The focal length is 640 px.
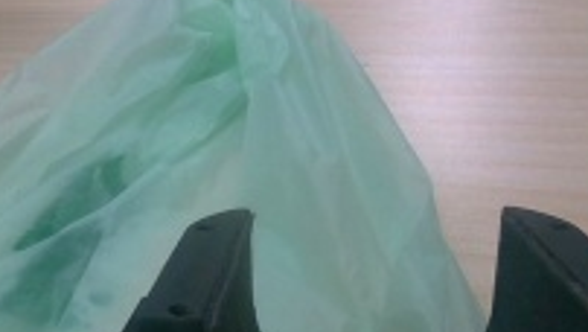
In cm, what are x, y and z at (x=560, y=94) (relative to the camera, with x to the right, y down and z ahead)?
(10.9, -2.9, 25.7)

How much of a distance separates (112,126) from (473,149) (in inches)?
5.48

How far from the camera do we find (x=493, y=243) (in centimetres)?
20.3

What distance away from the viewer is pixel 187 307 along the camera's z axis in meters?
0.07

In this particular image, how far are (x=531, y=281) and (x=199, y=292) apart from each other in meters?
0.04

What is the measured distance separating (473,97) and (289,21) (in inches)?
3.21

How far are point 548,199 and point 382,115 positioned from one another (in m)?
0.06

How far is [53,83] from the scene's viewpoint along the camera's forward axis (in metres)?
0.27

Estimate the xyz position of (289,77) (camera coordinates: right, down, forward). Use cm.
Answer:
(-0.1, -3.2, 23.6)

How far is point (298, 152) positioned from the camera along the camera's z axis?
0.21 m

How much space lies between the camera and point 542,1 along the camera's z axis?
1.037ft

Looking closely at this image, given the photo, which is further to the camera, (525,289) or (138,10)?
(138,10)

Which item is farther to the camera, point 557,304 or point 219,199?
point 219,199

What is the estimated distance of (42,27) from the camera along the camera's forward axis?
38.1 cm

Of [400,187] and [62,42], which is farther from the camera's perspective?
[62,42]

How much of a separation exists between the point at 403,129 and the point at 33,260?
144 mm

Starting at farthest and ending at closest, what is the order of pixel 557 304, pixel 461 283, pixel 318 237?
1. pixel 318 237
2. pixel 461 283
3. pixel 557 304

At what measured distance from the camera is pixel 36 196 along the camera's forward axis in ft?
0.76

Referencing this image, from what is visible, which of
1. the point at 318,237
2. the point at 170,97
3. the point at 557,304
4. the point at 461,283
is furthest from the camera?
the point at 170,97

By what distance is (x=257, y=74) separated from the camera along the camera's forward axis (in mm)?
242

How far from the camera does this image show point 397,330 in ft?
0.54

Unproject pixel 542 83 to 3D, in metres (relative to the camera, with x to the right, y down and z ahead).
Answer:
(0.105, -0.035, 0.264)

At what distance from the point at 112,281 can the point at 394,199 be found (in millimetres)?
93
